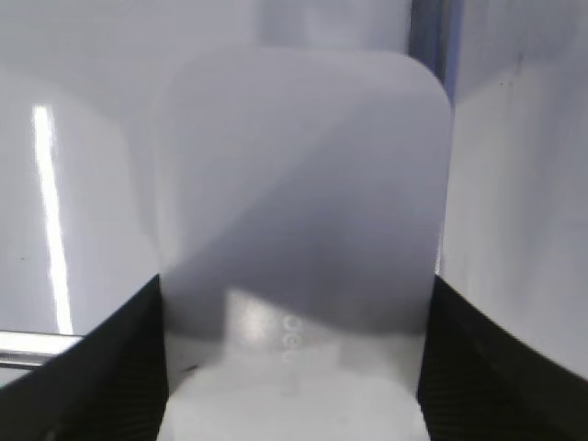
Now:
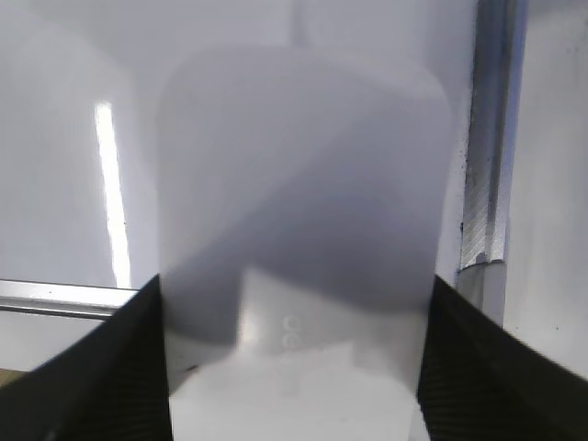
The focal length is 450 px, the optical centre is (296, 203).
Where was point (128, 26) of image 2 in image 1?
[15, 34]
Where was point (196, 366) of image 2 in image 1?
moved
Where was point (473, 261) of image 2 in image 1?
hidden
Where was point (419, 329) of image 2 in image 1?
moved
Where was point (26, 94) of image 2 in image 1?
out of view
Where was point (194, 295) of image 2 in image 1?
moved
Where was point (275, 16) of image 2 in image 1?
[188, 32]
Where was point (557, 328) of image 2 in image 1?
hidden
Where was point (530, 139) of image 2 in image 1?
[463, 175]
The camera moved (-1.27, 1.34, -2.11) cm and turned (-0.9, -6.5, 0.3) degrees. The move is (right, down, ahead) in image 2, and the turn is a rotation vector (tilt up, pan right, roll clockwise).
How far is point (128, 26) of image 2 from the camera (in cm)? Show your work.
In image 1: (15, 34)
Lens distortion: small
Without the rotation = (15, 34) rotated by (0.9, 6.5, -0.3) degrees = (79, 38)
Shift in x = 79 - 128 = -49 px
Pixels from centre = 79 - 296 = -217 px
Depth = (focal length * move right - pixels from centre * move ahead) / shift = (450 * (-1.27) - (-217) * (-2.11)) / (-49) = (-571.5 - 457.87) / (-49) = -1029.37 / (-49) = 21.0 cm
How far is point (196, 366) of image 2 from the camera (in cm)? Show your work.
In image 1: it moved, so can't triangulate
Depth: about 10.7 cm
